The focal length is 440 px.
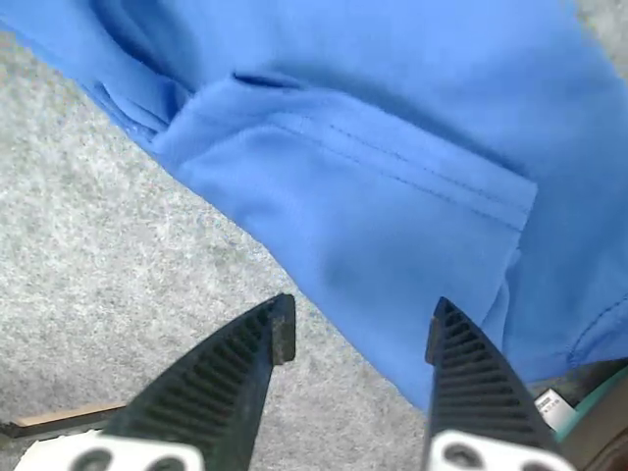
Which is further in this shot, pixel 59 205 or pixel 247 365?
pixel 59 205

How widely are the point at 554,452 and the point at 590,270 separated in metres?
0.127

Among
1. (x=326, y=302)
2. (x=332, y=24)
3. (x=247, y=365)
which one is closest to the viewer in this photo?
(x=247, y=365)

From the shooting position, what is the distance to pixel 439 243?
0.173 m

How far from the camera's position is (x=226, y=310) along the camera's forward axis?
189 millimetres

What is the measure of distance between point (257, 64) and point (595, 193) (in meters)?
0.130

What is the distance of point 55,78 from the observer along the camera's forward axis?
0.149 metres

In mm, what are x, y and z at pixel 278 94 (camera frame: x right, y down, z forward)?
(-10, -45, 147)

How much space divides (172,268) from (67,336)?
0.197 ft

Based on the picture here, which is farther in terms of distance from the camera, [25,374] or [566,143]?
[25,374]

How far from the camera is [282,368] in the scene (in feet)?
0.661

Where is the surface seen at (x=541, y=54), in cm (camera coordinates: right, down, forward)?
(7.5, -5.7, 14.4)

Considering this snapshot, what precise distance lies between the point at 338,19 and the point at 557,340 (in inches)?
6.12

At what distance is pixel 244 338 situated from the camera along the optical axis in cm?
11.1

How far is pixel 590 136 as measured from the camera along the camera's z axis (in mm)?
156

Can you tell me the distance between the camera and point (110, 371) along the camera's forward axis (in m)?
0.203

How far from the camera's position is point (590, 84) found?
148 millimetres

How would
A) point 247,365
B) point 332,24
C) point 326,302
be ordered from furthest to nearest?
point 326,302 > point 332,24 > point 247,365

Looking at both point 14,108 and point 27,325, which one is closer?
point 14,108

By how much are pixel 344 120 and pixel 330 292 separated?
0.225 feet

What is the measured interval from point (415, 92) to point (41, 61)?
0.124 metres

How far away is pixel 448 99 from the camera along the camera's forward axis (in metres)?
0.151

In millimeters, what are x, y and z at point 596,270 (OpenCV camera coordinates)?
(114, 16, 178)
